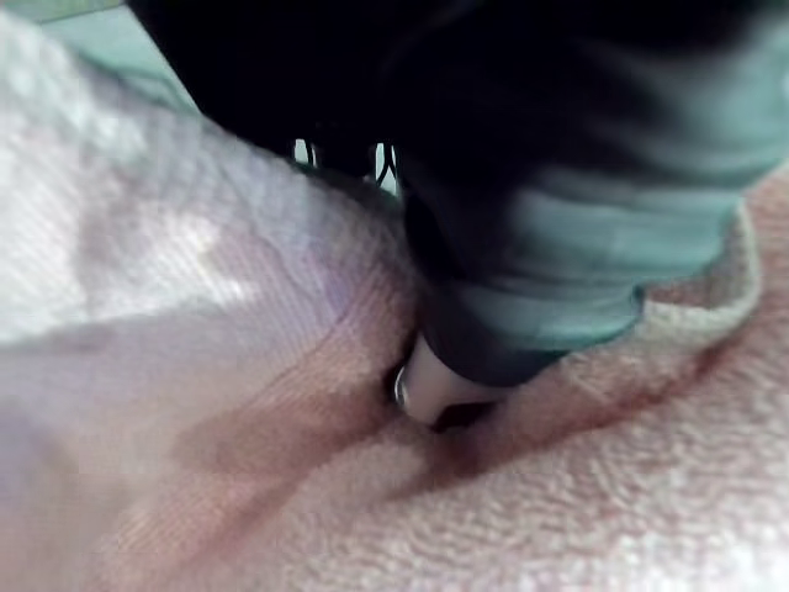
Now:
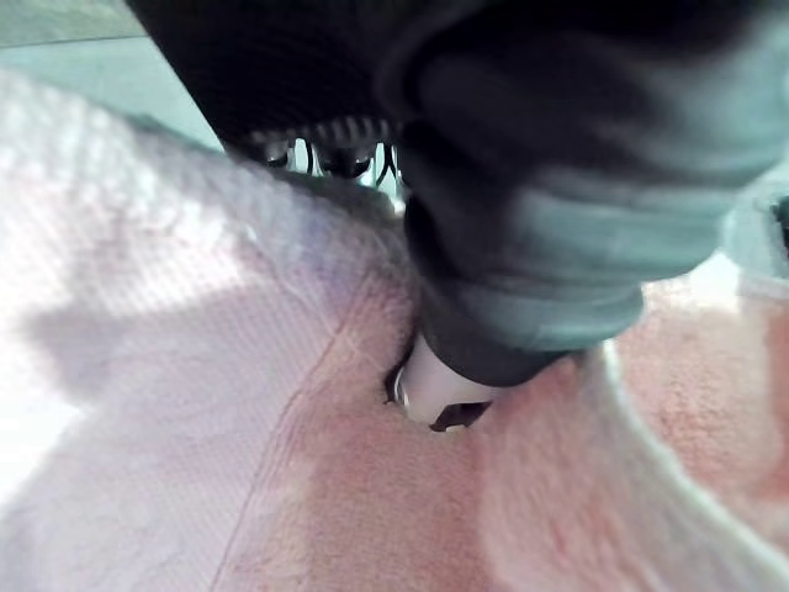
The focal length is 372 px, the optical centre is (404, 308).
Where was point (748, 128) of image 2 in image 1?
on the gripper
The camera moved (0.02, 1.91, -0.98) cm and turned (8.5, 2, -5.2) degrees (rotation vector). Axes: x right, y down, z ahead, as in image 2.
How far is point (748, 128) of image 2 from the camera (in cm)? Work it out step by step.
In image 1: it moves with the camera, so can't triangulate
Estimated depth ≈ 5.1 cm
